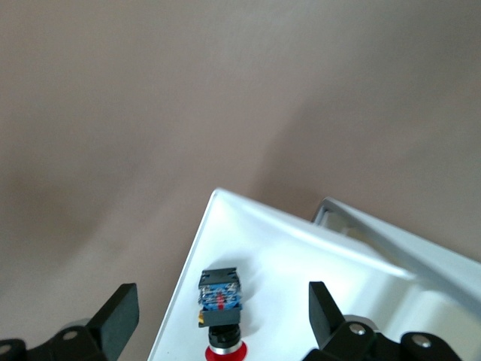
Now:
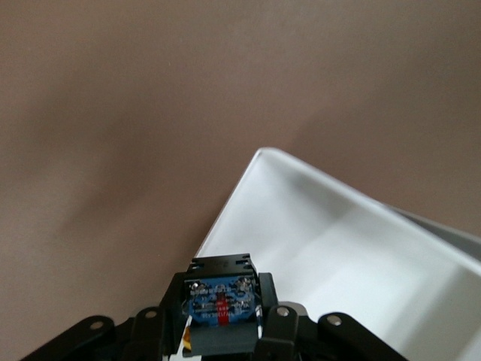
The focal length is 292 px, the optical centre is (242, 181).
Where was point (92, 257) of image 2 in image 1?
[106, 279]
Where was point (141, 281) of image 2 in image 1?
[151, 293]
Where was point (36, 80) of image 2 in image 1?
[36, 138]
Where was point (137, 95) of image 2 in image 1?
[121, 138]
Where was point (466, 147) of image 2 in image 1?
[423, 139]
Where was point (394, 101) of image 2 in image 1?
[349, 108]
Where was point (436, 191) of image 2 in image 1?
[401, 182]
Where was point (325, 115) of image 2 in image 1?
[289, 130]
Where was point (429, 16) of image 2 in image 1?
[370, 28]
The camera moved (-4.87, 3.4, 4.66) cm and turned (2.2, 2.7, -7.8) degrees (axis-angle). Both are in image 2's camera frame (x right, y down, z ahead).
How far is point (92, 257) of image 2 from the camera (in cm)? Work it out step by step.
In image 1: (106, 279)
Lens distortion: small
With the camera's turn undone = (106, 279) rotated by (-2.2, -2.7, 7.8) degrees = (74, 273)
Disparity in x = 74 - 92 = -18 px
Pixels from centre = 74 - 242 = -168 px
Depth = (focal length * move right - pixels from centre * move ahead) / disparity = (292 * (-4.87) - (-168) * 4.66) / (-18) = (-1422.04 - (-782.88)) / (-18) = -639.16 / (-18) = 35.5 cm
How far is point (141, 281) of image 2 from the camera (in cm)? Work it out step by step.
In image 1: (151, 293)
Lens distortion: small
With the camera's turn undone = (151, 293) rotated by (-2.2, -2.7, 7.8) degrees = (118, 293)
Disparity in x = 118 - 141 = -23 px
Pixels from centre = 118 - 242 = -124 px
Depth = (focal length * move right - pixels from centre * move ahead) / disparity = (292 * (-4.87) - (-124) * 4.66) / (-23) = (-1422.04 - (-577.84)) / (-23) = -844.2 / (-23) = 36.7 cm
